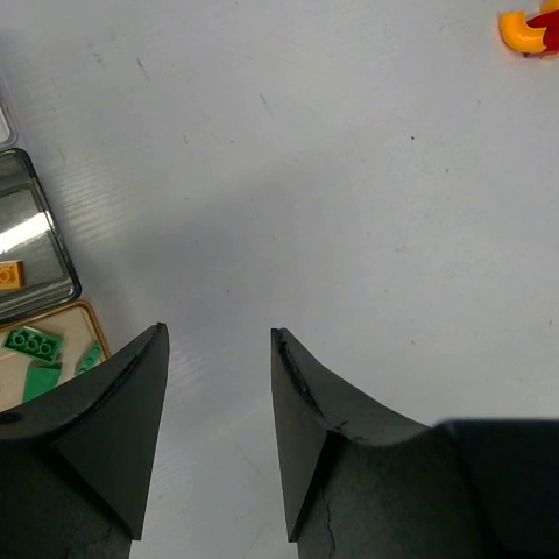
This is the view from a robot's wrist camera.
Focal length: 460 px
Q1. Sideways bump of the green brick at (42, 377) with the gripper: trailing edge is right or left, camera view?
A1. Right.

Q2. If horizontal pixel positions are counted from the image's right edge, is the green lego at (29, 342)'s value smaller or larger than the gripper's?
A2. Larger.

